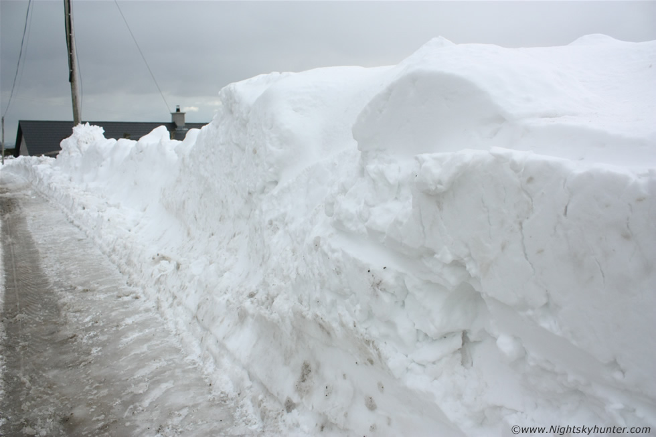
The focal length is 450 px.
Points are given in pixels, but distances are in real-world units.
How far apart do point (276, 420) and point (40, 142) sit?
36.3 meters

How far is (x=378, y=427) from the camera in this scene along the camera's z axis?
3.31 m

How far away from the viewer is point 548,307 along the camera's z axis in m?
2.51

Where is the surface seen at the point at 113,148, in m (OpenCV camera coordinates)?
(-6.80, -2.23, 14.30)

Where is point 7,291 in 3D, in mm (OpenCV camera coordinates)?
(-4701, 1071, 6625)

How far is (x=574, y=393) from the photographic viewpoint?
8.24 feet

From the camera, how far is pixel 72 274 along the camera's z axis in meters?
7.30

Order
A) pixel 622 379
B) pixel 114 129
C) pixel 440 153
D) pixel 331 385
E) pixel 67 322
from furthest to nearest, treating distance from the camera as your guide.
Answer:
pixel 114 129
pixel 67 322
pixel 331 385
pixel 440 153
pixel 622 379

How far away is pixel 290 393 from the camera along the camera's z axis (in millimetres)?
3934

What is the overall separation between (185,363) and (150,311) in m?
1.49

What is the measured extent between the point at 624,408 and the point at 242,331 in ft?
11.6

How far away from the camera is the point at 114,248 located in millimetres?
8195

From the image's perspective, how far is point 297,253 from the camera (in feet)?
14.8

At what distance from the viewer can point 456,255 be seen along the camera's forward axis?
2938mm

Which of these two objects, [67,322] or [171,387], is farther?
[67,322]

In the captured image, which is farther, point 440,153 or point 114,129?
point 114,129

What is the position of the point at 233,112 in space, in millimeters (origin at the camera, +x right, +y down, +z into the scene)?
(-1484, -1668, 7121)

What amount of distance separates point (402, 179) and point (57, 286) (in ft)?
18.9

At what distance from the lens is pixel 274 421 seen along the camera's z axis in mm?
3758

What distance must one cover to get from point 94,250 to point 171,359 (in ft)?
15.8

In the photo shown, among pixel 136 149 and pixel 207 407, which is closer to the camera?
pixel 207 407

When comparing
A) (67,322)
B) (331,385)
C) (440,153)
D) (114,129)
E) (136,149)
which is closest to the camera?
(440,153)

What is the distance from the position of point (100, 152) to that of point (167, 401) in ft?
42.1
